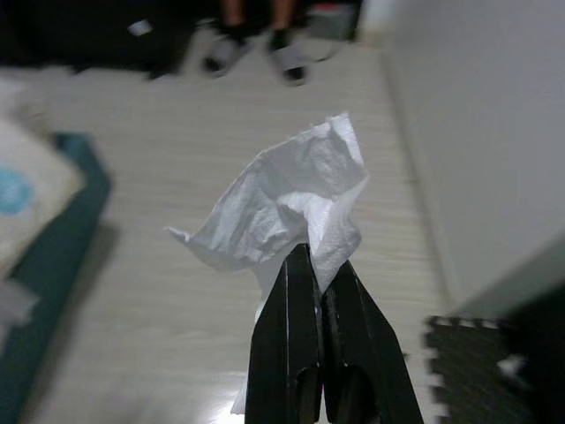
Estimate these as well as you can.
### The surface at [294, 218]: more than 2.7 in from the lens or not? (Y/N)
Y

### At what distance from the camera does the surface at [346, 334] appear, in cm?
It's roughly 6.9 cm from the lens.

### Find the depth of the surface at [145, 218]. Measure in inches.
Roughly 35.7 in from the viewpoint.

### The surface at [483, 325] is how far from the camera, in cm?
77.6 cm.

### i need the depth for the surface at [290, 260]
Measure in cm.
The camera is 8.4 cm from the surface at [290, 260].

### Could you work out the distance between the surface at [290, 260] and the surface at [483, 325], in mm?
Roughly 854 mm.

